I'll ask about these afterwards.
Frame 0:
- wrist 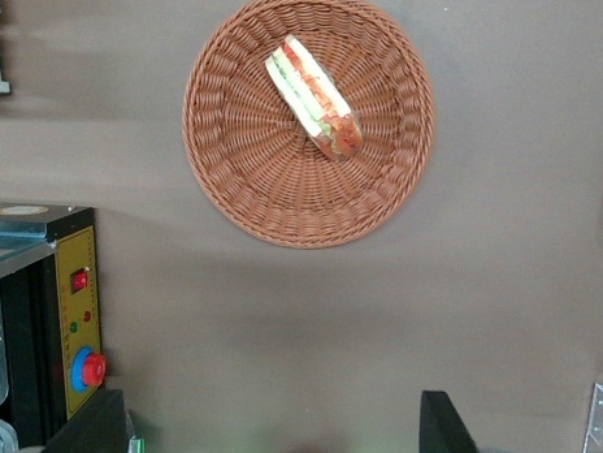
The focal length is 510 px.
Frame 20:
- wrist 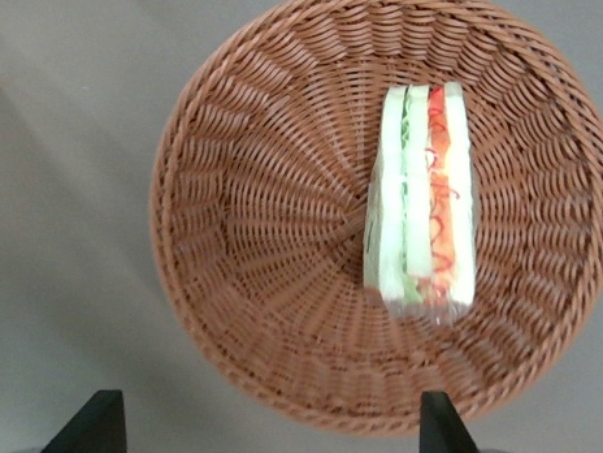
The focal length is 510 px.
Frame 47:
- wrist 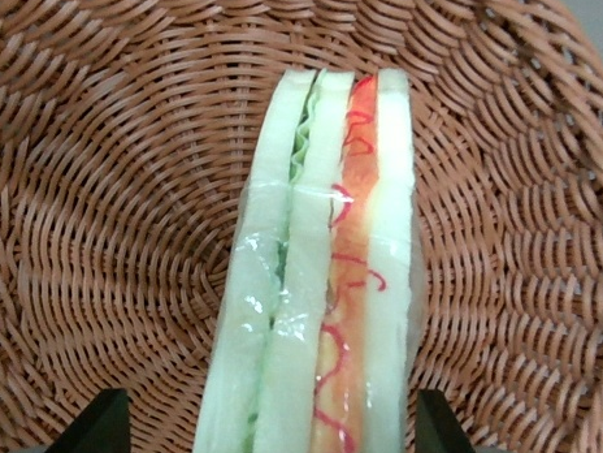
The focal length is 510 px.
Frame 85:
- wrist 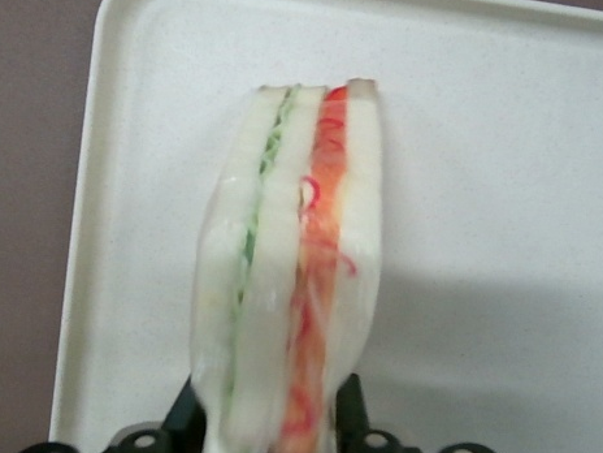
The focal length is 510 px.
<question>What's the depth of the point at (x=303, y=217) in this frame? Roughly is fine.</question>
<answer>Maybe 14 cm.</answer>
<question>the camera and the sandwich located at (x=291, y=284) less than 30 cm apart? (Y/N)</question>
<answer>Y</answer>
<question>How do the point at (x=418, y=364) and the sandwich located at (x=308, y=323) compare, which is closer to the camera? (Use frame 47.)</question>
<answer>The sandwich located at (x=308, y=323) is closest.</answer>
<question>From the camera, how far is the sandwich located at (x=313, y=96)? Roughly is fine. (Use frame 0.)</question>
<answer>About 53 cm from the camera.</answer>
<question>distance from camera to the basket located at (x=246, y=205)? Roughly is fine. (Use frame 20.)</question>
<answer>37 cm, roughly.</answer>
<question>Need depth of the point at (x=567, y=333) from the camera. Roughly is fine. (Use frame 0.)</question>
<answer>Roughly 67 cm.</answer>
